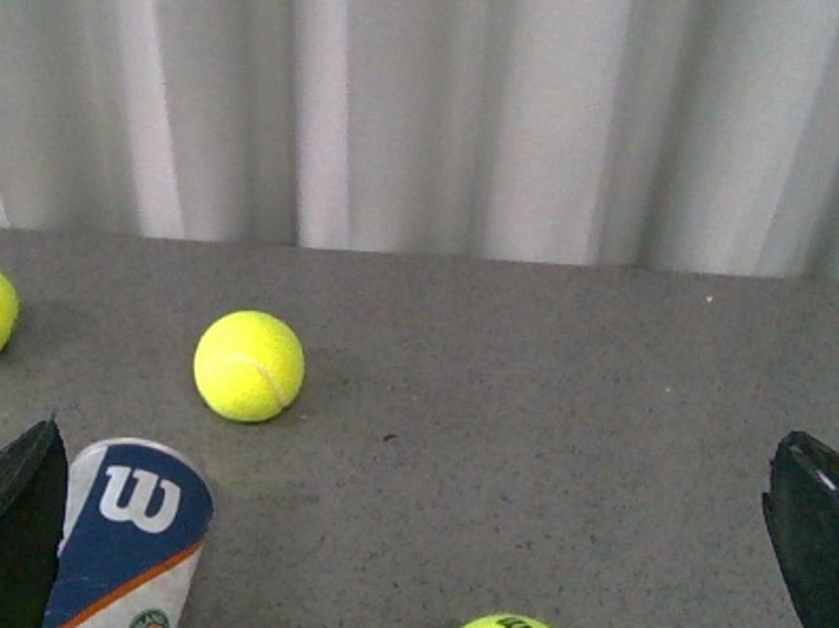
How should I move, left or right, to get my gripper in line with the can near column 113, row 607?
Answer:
left
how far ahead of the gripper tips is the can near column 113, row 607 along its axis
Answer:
around 14.7cm
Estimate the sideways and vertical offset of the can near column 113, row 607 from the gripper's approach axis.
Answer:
left by 9.8cm, down by 22.1cm
